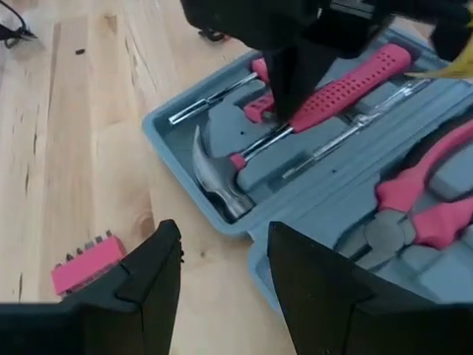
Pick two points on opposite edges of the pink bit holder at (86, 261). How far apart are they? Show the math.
Physical span ≈ 5.1 cm
Edge pixels: (53, 285), (122, 242)
Span in the image = √((122 − 53)² + (285 − 242)²) = 81 px
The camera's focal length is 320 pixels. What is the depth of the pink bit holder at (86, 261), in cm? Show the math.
Distance from the camera = focal length × physical span / span in the image = 320 × 5.1 / 81 = 20.1 cm
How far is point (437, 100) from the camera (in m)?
0.207
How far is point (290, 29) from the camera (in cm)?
10.8
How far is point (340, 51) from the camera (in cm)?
14.5
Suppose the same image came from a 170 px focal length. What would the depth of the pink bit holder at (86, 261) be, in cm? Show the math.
Distance from the camera = focal length × physical span / span in the image = 170 × 5.1 / 81 = 10.7 cm
